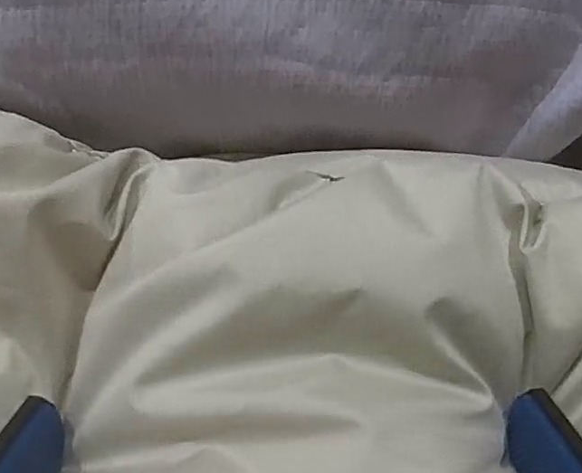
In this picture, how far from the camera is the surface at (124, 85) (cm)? That's 14.9 cm.
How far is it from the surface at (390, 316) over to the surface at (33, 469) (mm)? Roughly 75 mm in a straight line.
